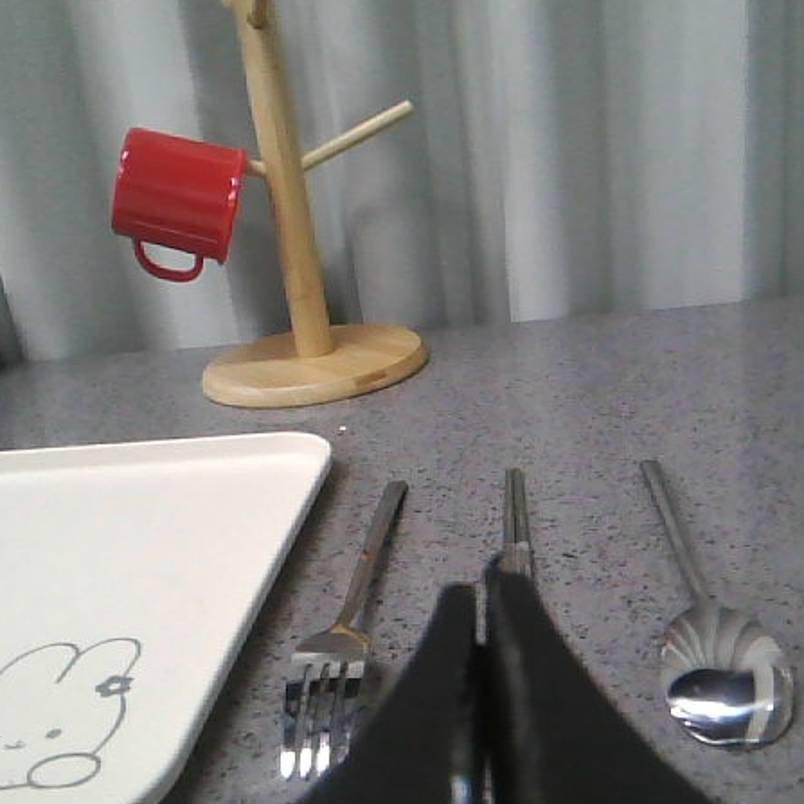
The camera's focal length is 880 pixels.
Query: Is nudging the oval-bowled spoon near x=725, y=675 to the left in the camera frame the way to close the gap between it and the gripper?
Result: yes
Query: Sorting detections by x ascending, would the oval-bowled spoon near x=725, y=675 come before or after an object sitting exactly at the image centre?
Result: after
